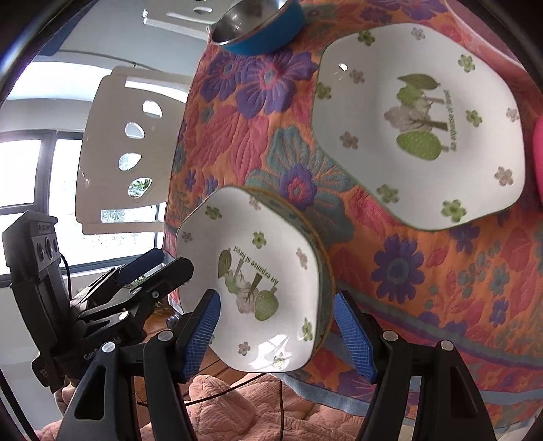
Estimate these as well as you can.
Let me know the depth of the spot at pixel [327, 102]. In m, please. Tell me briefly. Approximately 0.140 m.
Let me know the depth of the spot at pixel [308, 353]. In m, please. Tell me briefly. Approximately 0.151 m.
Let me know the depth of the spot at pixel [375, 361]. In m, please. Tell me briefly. Approximately 0.063 m.
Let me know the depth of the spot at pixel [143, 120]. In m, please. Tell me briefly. Approximately 0.319 m.
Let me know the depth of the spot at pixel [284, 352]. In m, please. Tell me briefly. Approximately 0.170 m.
